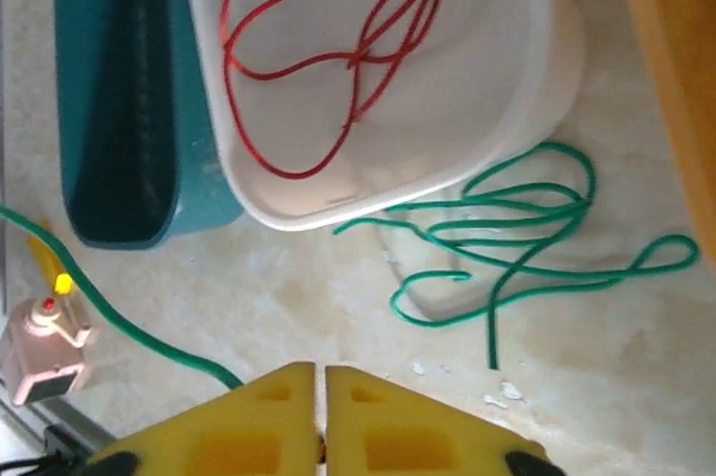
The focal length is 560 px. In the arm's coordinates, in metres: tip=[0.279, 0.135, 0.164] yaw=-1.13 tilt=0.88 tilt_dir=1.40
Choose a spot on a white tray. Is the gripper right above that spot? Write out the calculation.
White tray: pixel (491, 83)
Spot straight below the gripper: (616, 281)
Offset right in the image ≈ -0.047 m
Offset up in the image ≈ 0.078 m
Image right, in the arm's axes = (cos(yaw), sin(yaw)) = (cos(-1.13), sin(-1.13)) = (0.427, -0.904)
Image up, in the arm's axes = (-sin(yaw), cos(yaw)) = (0.904, 0.427)
Move = offset right * image right + offset up * image up = -0.047 * (0.427, -0.904) + 0.078 * (0.904, 0.427) = (0.050, 0.076) m
New position = tip + move = (0.279, 0.135) + (0.050, 0.076) = (0.329, 0.211) m
Distance to move = sqrt(0.050^2 + 0.076^2) = 0.091 m
Lined up (within 0.02 m)? 0.091 >= 0.02, so no
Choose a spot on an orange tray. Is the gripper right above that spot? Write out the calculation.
Orange tray: pixel (712, 83)
Spot straight below the gripper: (616, 281)
Offset right in the image ≈ 0.037 m
Offset up in the image ≈ 0.062 m
Image right, in the arm's axes = (cos(yaw), sin(yaw)) = (cos(-1.13), sin(-1.13)) = (0.427, -0.904)
Image up, in the arm's axes = (-sin(yaw), cos(yaw)) = (0.904, 0.427)
Move = offset right * image right + offset up * image up = 0.037 * (0.427, -0.904) + 0.062 * (0.904, 0.427) = (0.072, -0.007) m
New position = tip + move = (0.279, 0.135) + (0.072, -0.007) = (0.351, 0.128) m
Distance to move = sqrt(0.072^2 + (-0.007)^2) = 0.072 m
Lined up (within 0.02 m)? 0.072 >= 0.02, so no
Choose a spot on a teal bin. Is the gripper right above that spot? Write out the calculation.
Teal bin: pixel (140, 164)
Spot straight below the gripper: (616, 281)
Offset right in the image ≈ -0.336 m
Offset up in the image ≈ 0.054 m
Image right, in the arm's axes = (cos(yaw), sin(yaw)) = (cos(-1.13), sin(-1.13)) = (0.427, -0.904)
Image up, in the arm's axes = (-sin(yaw), cos(yaw)) = (0.904, 0.427)
Move = offset right * image right + offset up * image up = -0.336 * (0.427, -0.904) + 0.054 * (0.904, 0.427) = (-0.095, 0.327) m
New position = tip + move = (0.279, 0.135) + (-0.095, 0.327) = (0.184, 0.462) m
Distance to move = sqrt((-0.095)^2 + 0.327^2) = 0.341 m
Lined up (within 0.02 m)? 0.341 >= 0.02, so no
